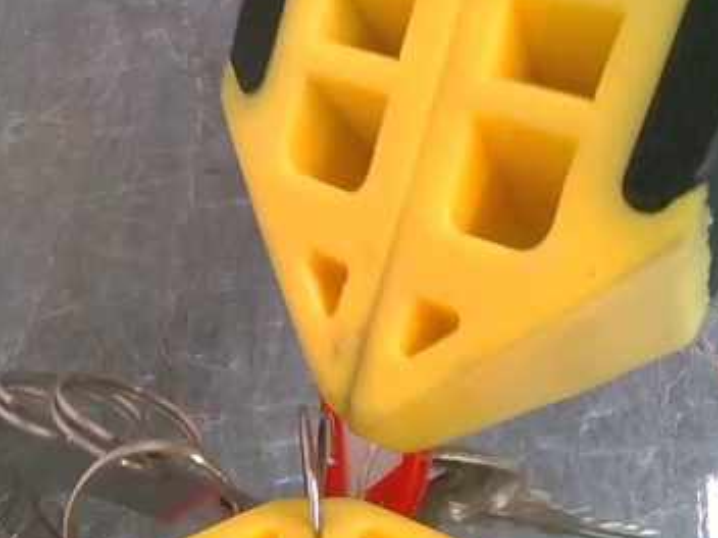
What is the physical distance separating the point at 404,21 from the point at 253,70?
0.02 metres

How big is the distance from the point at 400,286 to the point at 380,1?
1.14 inches

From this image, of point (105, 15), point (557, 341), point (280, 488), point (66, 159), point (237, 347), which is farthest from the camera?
point (105, 15)

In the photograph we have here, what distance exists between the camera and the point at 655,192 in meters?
0.07

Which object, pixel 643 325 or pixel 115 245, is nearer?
pixel 643 325

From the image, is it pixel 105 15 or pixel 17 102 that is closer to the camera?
pixel 17 102

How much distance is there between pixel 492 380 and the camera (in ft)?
0.25

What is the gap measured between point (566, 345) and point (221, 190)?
28.5 centimetres

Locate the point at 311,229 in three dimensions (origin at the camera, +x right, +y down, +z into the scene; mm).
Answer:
(-5, -4, 81)

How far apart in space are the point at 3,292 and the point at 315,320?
0.27m

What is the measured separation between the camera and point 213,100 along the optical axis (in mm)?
377

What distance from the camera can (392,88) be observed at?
76 mm

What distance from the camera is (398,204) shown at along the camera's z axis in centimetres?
7.6

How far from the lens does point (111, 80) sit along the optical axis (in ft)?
1.26

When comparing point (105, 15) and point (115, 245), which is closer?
point (115, 245)

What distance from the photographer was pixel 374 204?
0.253ft

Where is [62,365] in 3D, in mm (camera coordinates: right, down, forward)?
(-112, 36, 296)

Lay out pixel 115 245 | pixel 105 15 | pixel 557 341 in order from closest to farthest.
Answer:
pixel 557 341 → pixel 115 245 → pixel 105 15

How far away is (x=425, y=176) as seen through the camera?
75mm

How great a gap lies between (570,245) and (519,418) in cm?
22.8

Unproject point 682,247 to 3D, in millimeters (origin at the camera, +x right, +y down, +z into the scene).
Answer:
(26, -2, 65)

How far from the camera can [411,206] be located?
76mm
